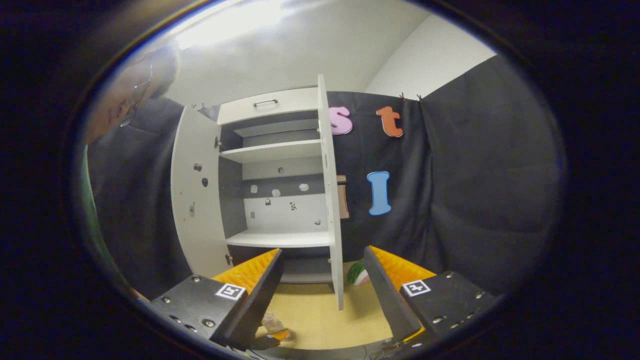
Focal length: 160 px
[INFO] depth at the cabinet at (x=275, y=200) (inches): 34
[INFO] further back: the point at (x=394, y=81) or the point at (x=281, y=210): point at (x=394, y=81)
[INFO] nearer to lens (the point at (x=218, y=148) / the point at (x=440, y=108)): point at (x=218, y=148)
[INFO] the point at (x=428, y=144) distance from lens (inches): 39
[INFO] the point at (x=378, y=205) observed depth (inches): 38
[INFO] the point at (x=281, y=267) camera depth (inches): 5
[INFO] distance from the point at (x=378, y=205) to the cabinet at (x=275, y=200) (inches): 25
